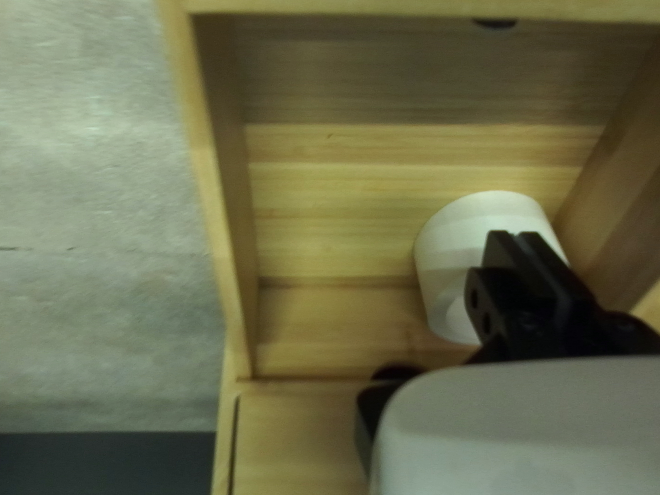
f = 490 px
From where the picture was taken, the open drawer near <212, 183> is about 12.7 centimeters away.
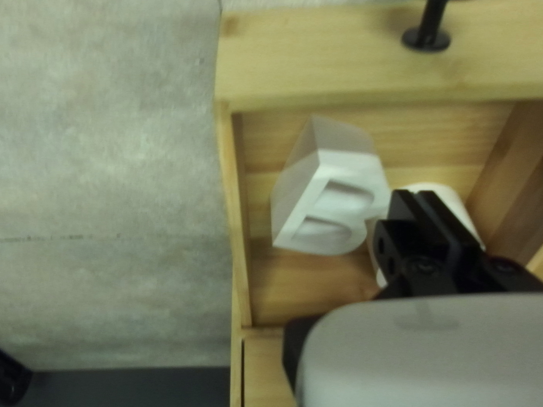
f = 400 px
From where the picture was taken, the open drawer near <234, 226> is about 17.9 centimeters away.
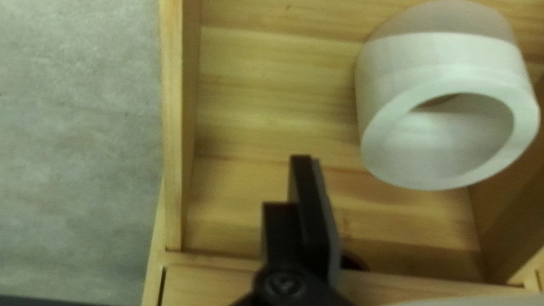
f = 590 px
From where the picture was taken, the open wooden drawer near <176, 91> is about 17.0 centimeters away.
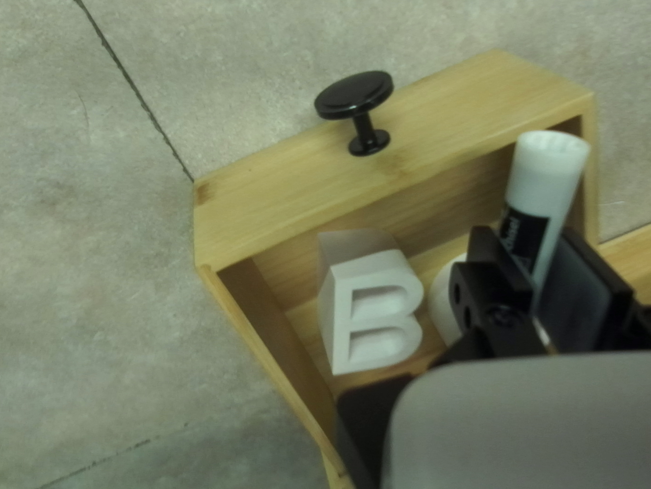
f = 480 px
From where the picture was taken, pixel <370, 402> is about 10.3 centimeters away.
